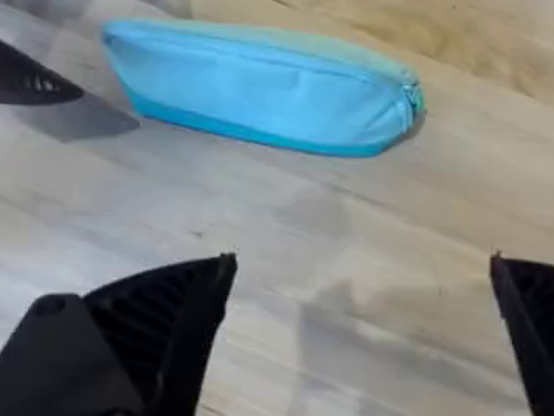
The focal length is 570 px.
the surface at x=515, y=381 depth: 17 inches
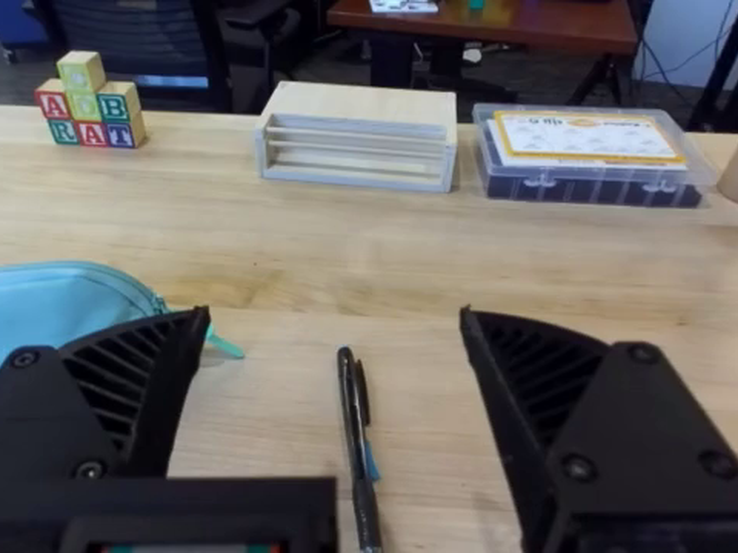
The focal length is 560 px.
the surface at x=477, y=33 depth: 51 inches
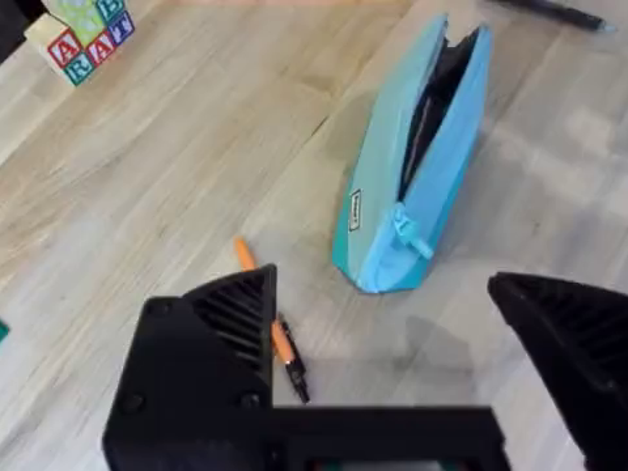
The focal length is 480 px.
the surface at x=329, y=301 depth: 16 inches
